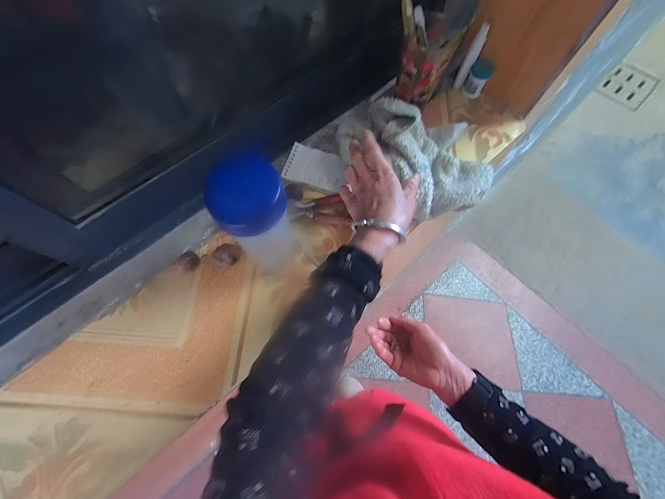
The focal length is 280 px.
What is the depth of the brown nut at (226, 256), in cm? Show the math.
Opposite edges: (211, 254), (241, 254)
Actual size ≈ 4.5 cm
Size in the image = 241 - 211 = 30 px
Distance = focal length × actual size / size in the image = 280 × 4.5 / 30 = 42.0 cm
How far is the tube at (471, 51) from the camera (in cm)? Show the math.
Opposite edges: (488, 22), (455, 88)
Actual size ≈ 13.7 cm
Size in the image = √((488 - 455)² + (88 - 22)²) = 74 px
Distance = focal length × actual size / size in the image = 280 × 13.7 / 74 = 51.8 cm
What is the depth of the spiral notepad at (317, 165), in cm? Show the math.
Opposite edges: (285, 162), (345, 182)
Actual size ≈ 11.0 cm
Size in the image = √((345 - 285)² + (182 - 162)²) = 63 px
Distance = focal length × actual size / size in the image = 280 × 11.0 / 63 = 48.9 cm
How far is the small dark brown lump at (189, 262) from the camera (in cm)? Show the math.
Opposite edges: (177, 261), (200, 261)
Actual size ≈ 3.4 cm
Size in the image = 200 - 177 = 23 px
Distance = focal length × actual size / size in the image = 280 × 3.4 / 23 = 41.4 cm
